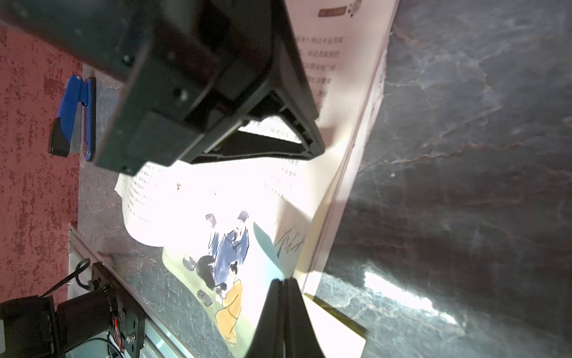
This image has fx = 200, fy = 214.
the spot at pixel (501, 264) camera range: 0.104 metres
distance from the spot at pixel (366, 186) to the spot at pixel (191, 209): 0.167 metres
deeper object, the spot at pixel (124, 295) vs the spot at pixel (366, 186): The spot at pixel (124, 295)
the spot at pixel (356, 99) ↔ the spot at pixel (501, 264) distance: 0.112 metres
